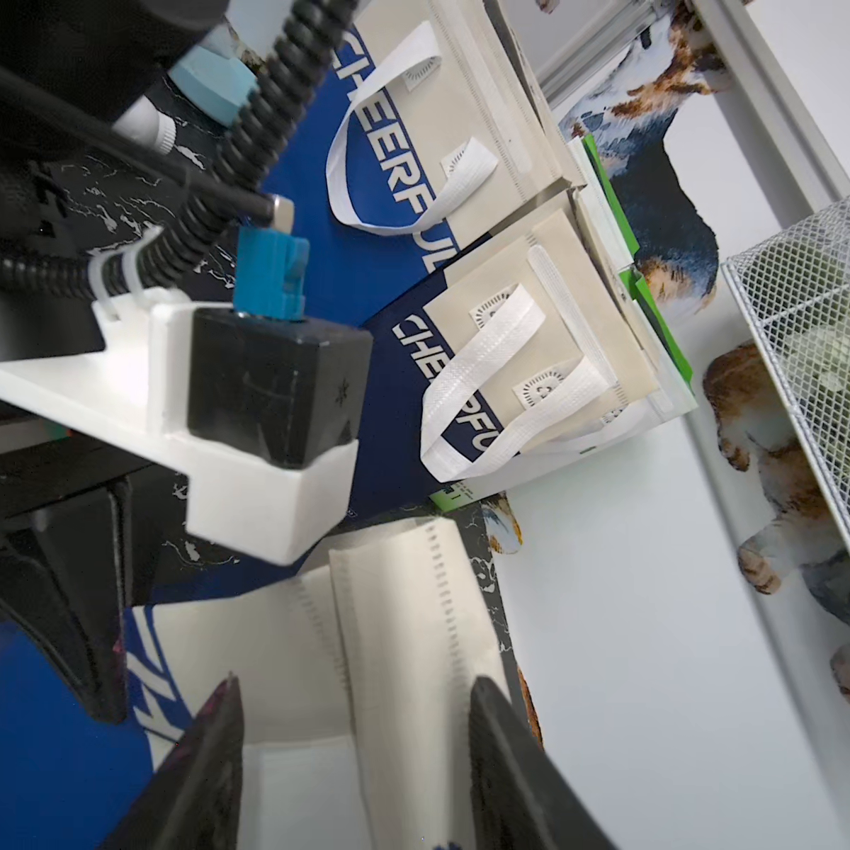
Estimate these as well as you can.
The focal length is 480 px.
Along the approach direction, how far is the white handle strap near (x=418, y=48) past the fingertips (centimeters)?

36.2 centimeters

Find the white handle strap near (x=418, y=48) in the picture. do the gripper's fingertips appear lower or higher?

lower

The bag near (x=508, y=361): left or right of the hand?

right

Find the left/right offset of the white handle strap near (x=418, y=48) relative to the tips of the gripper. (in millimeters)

40 millimeters right

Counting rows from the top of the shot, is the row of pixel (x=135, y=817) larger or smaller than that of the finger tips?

larger

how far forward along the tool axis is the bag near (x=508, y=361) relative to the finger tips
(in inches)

8.7 inches

